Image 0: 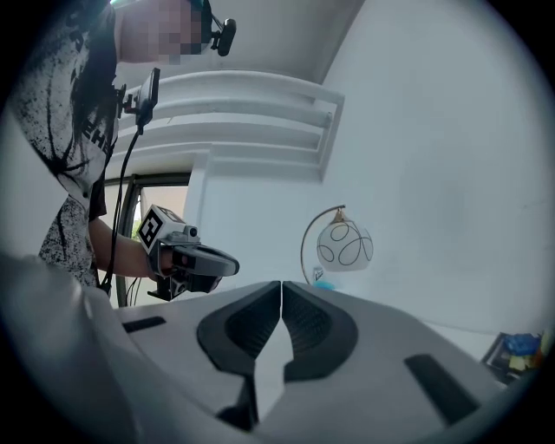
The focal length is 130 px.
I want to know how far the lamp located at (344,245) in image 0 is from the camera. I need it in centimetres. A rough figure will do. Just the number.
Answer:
24
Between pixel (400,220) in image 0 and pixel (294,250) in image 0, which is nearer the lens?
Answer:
pixel (400,220) in image 0
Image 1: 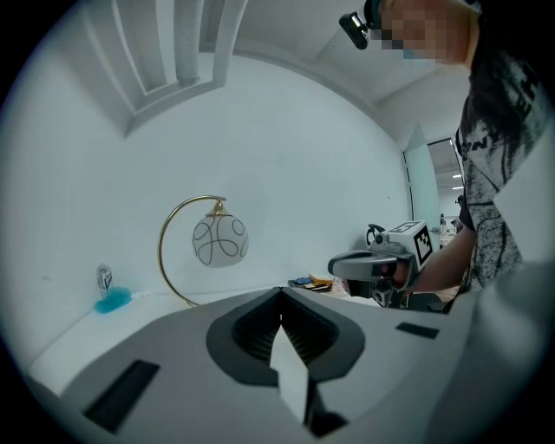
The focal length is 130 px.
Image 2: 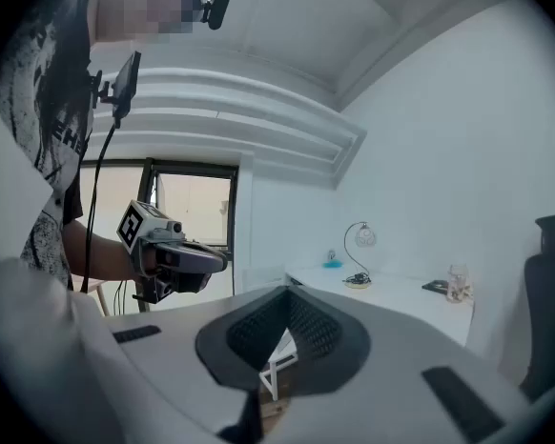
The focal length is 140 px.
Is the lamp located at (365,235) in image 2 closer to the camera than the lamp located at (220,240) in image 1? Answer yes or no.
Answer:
No
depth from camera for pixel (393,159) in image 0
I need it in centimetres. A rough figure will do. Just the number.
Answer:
41
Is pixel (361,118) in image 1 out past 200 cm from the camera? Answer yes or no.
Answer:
No
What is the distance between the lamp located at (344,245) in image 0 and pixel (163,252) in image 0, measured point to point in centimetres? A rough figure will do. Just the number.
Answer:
33
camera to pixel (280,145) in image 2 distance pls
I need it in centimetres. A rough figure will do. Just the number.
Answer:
130
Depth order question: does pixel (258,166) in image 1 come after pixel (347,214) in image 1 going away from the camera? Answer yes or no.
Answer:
No
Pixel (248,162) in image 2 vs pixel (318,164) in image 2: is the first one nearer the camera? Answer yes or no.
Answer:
Yes
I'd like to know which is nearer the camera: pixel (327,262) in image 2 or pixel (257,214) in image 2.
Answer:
pixel (257,214) in image 2
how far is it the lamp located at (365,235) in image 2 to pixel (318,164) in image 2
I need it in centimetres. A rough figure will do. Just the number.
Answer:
102
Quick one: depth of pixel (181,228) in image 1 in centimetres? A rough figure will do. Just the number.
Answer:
53
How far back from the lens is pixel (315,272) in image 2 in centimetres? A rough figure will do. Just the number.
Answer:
119
